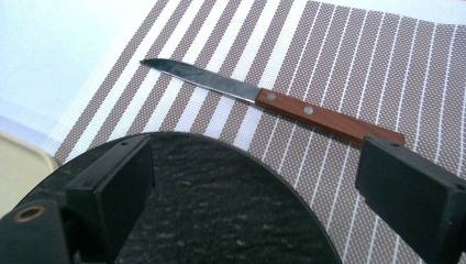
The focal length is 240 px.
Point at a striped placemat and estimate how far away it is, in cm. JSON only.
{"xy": [370, 63], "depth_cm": 18.4}
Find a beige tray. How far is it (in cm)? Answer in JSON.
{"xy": [28, 165], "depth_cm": 17.5}
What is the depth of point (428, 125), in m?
0.16
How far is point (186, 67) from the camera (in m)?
0.20
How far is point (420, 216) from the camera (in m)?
0.07
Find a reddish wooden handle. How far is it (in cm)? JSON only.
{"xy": [334, 122], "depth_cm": 15.8}
